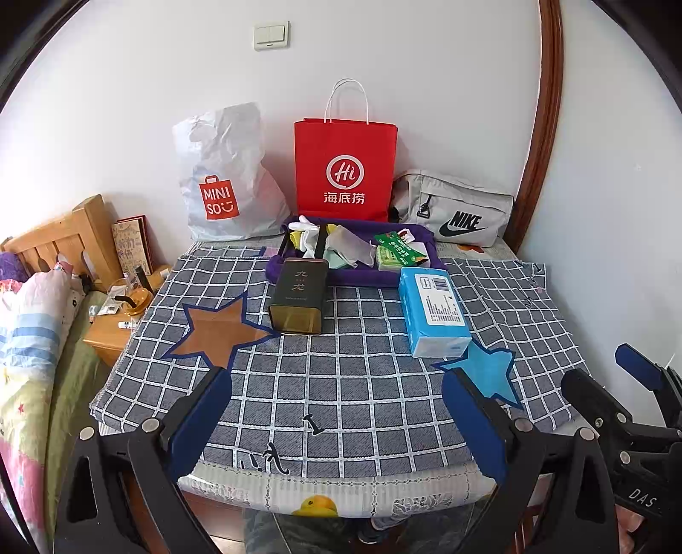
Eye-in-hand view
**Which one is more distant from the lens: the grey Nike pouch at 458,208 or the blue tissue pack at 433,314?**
the grey Nike pouch

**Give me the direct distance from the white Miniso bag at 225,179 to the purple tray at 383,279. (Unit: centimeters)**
approx. 37.4 cm

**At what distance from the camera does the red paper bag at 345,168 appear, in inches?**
approx. 21.4 in

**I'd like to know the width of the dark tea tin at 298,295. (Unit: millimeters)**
approx. 79 mm

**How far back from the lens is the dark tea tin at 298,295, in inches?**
approx. 15.2 in

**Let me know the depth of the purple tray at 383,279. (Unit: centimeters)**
approx. 48.0 cm

